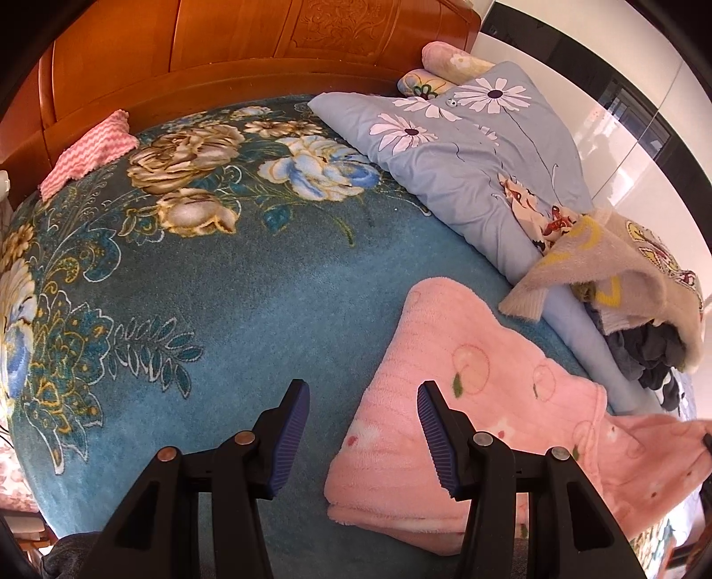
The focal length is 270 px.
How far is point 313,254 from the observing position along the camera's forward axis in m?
0.292

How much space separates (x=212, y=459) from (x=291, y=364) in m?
0.153

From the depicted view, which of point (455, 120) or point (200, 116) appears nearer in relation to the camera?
point (200, 116)

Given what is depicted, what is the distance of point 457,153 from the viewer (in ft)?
1.396

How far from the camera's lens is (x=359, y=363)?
0.791ft

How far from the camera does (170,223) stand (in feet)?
0.849

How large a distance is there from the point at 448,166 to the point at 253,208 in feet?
1.005

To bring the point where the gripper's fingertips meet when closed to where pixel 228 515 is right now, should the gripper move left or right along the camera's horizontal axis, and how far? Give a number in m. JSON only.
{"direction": "left", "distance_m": 0.030}

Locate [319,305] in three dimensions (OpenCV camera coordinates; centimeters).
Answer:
(-3.9, -0.8, 26.1)

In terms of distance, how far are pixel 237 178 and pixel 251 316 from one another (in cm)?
23.0

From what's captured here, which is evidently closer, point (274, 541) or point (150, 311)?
point (274, 541)

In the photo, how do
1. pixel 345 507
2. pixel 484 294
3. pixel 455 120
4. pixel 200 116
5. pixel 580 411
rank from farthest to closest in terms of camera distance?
pixel 455 120, pixel 200 116, pixel 484 294, pixel 580 411, pixel 345 507

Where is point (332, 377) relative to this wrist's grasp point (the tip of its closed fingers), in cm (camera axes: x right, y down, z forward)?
(-2.3, 1.9, 9.6)

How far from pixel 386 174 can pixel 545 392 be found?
0.411 metres

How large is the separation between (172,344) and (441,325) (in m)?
0.229

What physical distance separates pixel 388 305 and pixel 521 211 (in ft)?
1.117

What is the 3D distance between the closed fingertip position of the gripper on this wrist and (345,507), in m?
0.081

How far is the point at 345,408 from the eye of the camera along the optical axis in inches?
8.51

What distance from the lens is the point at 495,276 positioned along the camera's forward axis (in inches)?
14.43

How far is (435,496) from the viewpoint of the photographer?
13.9 centimetres

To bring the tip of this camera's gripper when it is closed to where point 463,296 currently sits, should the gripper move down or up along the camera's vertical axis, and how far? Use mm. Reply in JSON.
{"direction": "up", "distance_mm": 51}

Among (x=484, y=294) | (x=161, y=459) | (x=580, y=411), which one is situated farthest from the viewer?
(x=484, y=294)

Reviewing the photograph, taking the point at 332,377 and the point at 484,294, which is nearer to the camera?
the point at 332,377

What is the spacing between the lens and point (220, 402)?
186 millimetres

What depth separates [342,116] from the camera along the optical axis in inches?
16.22

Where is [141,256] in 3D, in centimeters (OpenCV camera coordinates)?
(-23.9, -6.3, 22.5)

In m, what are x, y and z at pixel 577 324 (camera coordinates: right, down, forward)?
(0.332, 0.016, 0.322)
